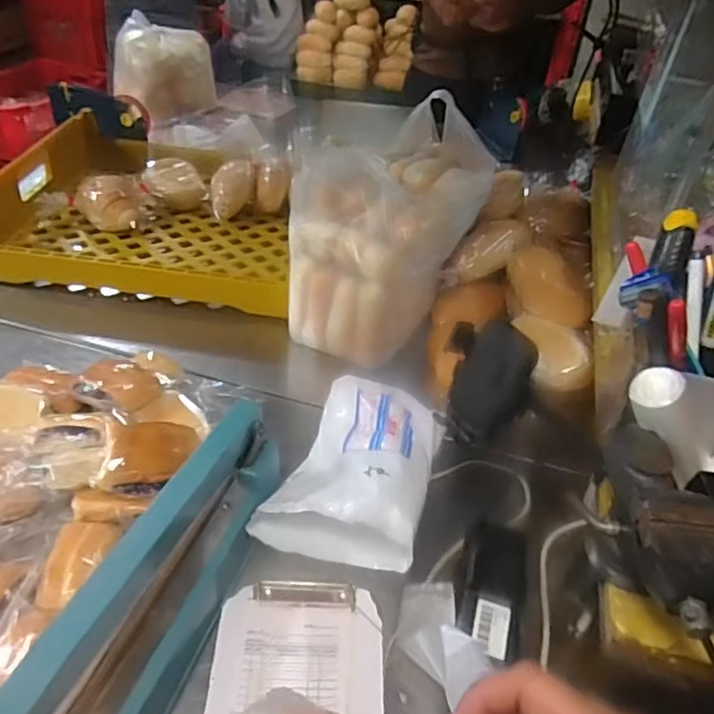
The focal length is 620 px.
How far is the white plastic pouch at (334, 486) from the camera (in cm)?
69.7
